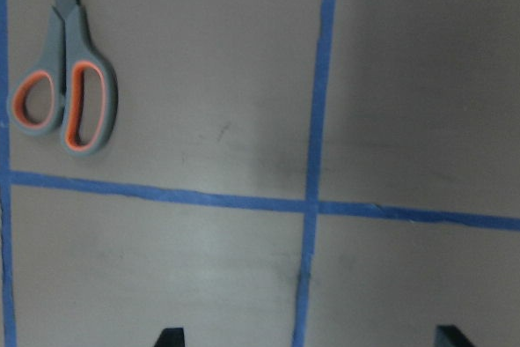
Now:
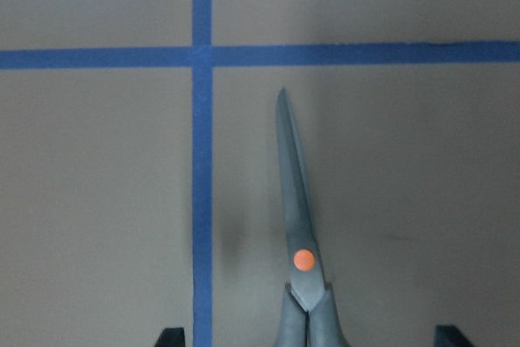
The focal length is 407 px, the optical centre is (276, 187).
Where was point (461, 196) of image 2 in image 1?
out of view
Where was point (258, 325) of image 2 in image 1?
[36, 32]
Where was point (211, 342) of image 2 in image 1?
[5, 43]
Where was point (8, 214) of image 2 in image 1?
out of view
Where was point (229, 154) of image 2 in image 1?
out of view
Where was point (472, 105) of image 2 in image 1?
out of view
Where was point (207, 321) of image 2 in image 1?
[2, 28]
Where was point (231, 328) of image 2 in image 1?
[18, 34]
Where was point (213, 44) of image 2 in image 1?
out of view
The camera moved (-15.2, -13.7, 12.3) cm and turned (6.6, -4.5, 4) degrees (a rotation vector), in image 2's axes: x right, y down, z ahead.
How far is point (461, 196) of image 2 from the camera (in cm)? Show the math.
In image 1: out of view, so can't triangulate
Depth by eye ≈ 19.0 cm
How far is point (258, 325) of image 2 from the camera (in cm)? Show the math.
In image 1: (36, 32)
Lens distortion: small
Without the rotation = (36, 32) rotated by (-6.6, 4.5, -4) degrees = (76, 103)
Shift in y = 103 - 325 = -222 px
Pixels from centre = 103 - 187 = -84 px
Depth = (focal length * move down - pixels from centre * move ahead) / shift = (407 * (-13.7) - (-84) * 12.3) / (-222) = (-5575.9 - (-1033.2)) / (-222) = -4542.7 / (-222) = 20.5 cm
